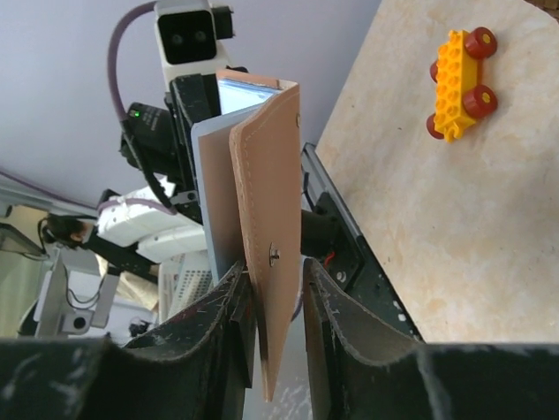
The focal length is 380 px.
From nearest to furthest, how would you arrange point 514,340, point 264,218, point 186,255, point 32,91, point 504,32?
point 264,218 < point 514,340 < point 504,32 < point 32,91 < point 186,255

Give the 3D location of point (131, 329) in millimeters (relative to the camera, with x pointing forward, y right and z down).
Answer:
(3728, -1443, 1161)

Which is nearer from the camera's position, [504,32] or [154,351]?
[154,351]

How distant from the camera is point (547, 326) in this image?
236 millimetres

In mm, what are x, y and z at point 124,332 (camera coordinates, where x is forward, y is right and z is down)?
(3748, -1520, 1202)

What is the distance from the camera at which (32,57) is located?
659 millimetres

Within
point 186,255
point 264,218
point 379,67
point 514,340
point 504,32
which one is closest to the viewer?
point 264,218

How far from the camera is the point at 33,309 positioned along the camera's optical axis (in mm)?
609

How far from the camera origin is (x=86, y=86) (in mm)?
692

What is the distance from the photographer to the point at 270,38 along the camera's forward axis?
692 mm

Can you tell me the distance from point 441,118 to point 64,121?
672mm

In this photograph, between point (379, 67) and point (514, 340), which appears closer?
point (514, 340)

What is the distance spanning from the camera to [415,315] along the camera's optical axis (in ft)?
1.16

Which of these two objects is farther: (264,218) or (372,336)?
(264,218)

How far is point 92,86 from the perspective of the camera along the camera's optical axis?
0.69 m

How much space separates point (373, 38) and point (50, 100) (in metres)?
0.58

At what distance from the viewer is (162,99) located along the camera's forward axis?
0.72 meters

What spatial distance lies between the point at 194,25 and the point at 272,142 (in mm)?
204

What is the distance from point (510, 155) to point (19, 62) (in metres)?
0.76

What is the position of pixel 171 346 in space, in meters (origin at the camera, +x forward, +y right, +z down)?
(0.068, -0.019, 0.024)

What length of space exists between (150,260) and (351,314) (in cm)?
58.4

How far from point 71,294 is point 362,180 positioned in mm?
662

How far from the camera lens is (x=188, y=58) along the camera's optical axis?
30.8 cm
